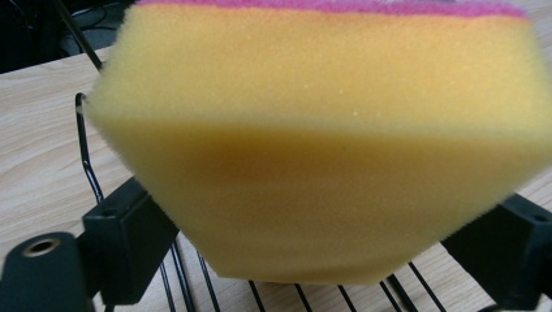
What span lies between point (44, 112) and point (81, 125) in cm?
11.9

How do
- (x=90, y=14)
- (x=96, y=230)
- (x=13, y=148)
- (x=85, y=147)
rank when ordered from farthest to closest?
(x=90, y=14)
(x=13, y=148)
(x=85, y=147)
(x=96, y=230)

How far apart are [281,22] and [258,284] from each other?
147mm

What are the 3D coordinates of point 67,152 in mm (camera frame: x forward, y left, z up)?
(207, 155, 3)

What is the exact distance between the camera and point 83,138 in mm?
144

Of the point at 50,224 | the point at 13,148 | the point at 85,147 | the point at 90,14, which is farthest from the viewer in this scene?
the point at 90,14

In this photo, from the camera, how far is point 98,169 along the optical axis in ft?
0.653

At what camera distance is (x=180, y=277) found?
6.23 inches

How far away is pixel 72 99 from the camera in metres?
0.236

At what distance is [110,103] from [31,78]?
0.298 m

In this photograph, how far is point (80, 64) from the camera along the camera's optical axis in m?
0.260

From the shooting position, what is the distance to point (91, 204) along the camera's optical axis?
0.184m

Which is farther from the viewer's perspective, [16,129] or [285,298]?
[16,129]

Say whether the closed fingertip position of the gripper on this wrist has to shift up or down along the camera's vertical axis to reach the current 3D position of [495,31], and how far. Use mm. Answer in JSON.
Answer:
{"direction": "up", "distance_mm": 25}

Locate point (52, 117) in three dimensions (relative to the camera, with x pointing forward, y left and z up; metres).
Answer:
(0.226, 0.180, 0.031)

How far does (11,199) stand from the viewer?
0.614 feet

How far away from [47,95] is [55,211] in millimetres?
117

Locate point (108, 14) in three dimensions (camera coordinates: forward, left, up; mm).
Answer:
(1397, 835, 706)

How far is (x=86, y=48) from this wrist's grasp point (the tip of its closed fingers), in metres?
0.137

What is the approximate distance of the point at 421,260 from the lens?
0.163m

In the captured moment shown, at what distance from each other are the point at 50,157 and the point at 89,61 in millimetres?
107

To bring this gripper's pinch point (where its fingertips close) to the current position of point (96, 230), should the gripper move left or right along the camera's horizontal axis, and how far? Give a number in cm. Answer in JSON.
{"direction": "left", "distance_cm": 4.9}

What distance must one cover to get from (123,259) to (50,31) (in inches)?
61.16

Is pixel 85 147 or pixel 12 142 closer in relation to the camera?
pixel 85 147

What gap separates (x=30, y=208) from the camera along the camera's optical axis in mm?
184

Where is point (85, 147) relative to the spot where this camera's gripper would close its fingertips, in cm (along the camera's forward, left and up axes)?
(2.7, 10.5, 1.2)
